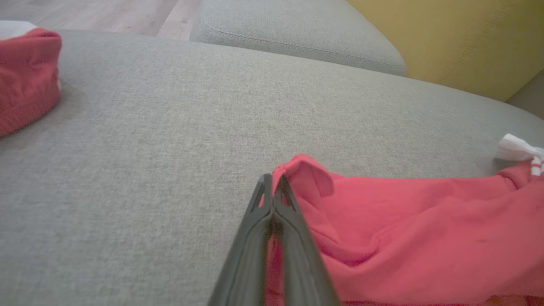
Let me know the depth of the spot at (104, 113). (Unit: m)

0.162 meters

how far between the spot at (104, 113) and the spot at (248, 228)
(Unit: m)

0.166 meters

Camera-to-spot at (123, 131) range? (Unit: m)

0.153 meters

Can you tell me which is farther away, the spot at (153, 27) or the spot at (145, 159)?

the spot at (153, 27)

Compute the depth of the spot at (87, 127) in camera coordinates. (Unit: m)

0.150 meters

